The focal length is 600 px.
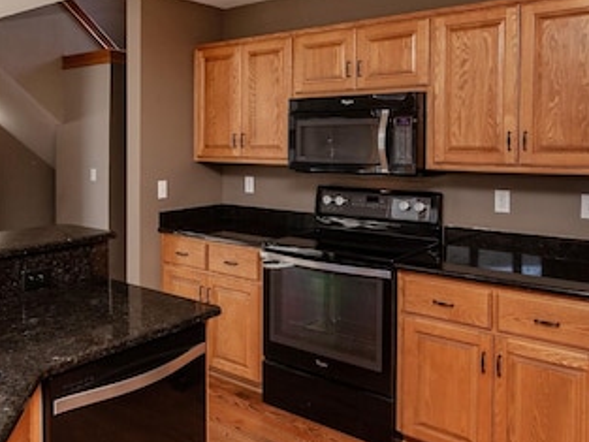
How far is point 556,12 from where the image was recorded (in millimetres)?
2737

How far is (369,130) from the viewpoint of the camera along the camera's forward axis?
320 centimetres

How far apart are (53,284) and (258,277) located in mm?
1475

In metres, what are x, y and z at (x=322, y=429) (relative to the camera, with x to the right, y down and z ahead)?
(0.12, 1.05, 3.16)

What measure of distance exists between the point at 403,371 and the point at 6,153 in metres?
4.01

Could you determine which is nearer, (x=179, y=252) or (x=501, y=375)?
(x=501, y=375)

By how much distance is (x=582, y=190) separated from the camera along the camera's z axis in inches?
120

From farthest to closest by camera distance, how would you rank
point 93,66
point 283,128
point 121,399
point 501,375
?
1. point 93,66
2. point 283,128
3. point 501,375
4. point 121,399

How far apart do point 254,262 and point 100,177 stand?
5.75 feet

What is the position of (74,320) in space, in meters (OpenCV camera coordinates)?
(-0.67, 0.30, 1.75)

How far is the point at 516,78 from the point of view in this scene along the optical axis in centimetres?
287

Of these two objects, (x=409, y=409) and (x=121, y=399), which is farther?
(x=409, y=409)

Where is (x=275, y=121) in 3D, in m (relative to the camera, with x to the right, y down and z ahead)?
(-0.12, -0.60, 3.59)

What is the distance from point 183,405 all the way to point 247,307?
1615 millimetres

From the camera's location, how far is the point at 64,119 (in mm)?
4721

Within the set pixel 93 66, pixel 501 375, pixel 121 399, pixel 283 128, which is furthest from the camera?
pixel 93 66

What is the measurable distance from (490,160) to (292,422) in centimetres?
164

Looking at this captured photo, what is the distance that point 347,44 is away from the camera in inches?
130

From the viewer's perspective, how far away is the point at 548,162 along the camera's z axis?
112 inches

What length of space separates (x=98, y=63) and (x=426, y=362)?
3.20 metres

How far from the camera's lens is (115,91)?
14.5 ft

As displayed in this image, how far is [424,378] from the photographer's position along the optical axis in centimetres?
290

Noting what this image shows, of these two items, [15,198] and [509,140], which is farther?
[15,198]
